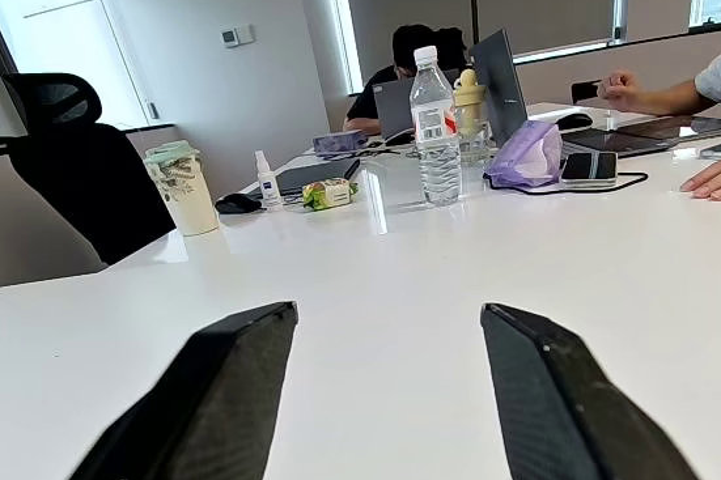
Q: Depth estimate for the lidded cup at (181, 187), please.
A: 65.3 centimetres.
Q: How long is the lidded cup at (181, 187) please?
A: 15.4 centimetres.
